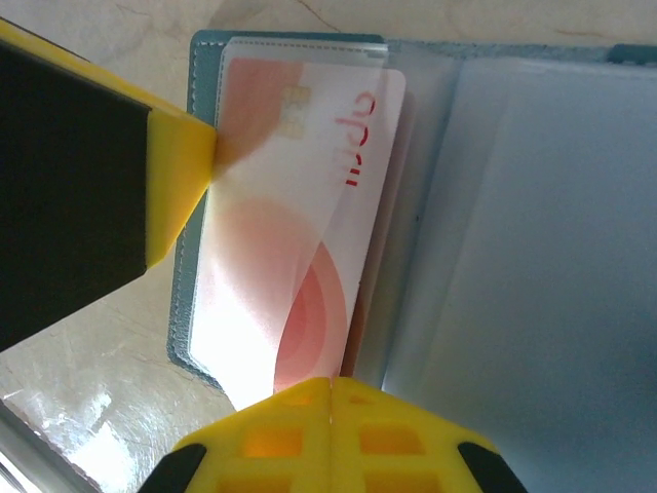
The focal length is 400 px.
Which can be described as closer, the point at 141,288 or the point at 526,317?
the point at 526,317

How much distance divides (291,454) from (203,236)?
0.066m

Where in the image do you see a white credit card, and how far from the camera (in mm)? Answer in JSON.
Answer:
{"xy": [298, 205], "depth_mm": 94}

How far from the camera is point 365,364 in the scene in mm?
108

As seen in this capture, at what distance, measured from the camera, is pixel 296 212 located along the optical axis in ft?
0.310

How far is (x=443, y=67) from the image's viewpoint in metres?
0.086

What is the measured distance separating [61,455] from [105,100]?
210mm

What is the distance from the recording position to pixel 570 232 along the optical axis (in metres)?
0.080

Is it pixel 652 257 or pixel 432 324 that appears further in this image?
pixel 432 324

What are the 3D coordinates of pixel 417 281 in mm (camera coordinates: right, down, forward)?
(23, 8, 98)

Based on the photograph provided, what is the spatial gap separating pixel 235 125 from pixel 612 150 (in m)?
0.083

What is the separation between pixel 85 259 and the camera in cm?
7.7

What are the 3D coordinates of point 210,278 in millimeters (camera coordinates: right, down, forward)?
(-32, 9, 116)

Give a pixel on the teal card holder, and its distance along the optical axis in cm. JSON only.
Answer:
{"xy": [201, 62], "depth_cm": 11.4}

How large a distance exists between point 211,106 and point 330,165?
0.047m

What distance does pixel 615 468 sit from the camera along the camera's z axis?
0.084 meters

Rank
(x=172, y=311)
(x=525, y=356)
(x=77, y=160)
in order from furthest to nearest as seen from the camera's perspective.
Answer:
(x=172, y=311) → (x=525, y=356) → (x=77, y=160)

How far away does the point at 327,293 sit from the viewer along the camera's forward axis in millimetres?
94

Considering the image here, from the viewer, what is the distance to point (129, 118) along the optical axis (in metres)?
0.071
